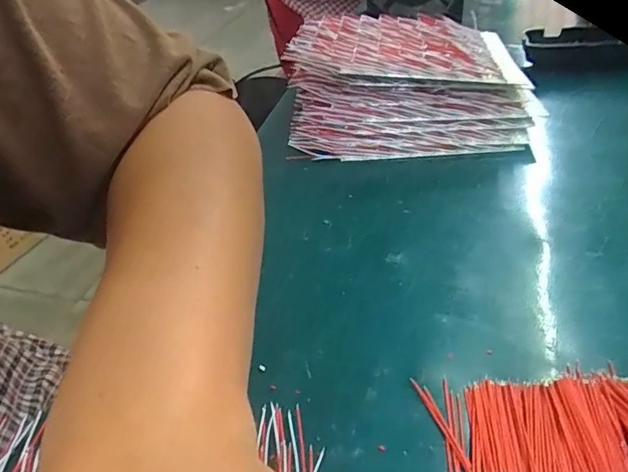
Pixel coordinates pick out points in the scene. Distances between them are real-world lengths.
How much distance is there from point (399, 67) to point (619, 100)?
0.204m

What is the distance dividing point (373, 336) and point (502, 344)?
6.2 centimetres

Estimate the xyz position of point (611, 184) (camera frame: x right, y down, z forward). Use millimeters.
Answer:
(201, -35, 327)

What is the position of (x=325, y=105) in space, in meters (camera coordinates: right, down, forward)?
(0.009, -0.105, 0.393)

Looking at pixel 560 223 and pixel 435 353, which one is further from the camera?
pixel 560 223

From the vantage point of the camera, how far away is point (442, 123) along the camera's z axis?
1.226ft

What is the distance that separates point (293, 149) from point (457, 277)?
0.564ft

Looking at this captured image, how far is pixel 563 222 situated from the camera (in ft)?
0.985

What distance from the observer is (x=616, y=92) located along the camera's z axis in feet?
1.387

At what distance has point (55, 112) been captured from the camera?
19.4 centimetres

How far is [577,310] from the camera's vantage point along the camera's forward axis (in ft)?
0.812

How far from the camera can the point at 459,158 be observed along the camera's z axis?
37.3 cm

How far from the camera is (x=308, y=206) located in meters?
0.337

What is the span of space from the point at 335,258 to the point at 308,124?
140 millimetres

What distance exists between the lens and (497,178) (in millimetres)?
348

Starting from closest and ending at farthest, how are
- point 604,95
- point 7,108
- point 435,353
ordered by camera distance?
point 7,108
point 435,353
point 604,95

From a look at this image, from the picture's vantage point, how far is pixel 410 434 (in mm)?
202

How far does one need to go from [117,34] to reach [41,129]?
0.055m

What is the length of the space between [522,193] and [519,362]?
144 millimetres

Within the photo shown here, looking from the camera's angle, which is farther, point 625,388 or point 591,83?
point 591,83

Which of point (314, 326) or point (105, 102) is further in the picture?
point (314, 326)

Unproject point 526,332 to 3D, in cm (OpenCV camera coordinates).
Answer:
(10.5, 4.8, 23.9)

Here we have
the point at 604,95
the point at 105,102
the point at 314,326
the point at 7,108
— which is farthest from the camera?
the point at 604,95
